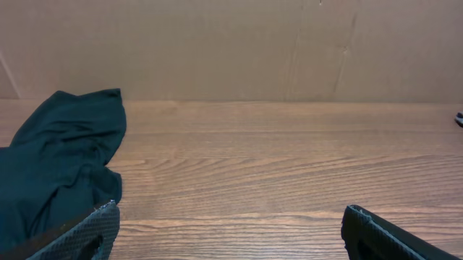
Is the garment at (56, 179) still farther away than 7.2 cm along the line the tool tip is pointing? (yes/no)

yes

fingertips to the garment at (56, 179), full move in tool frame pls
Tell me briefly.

Shift 22.1 cm left, 11.2 cm down and 16.5 cm forward.

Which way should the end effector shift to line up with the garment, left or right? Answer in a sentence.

For alignment with the garment, the direction of travel is left.

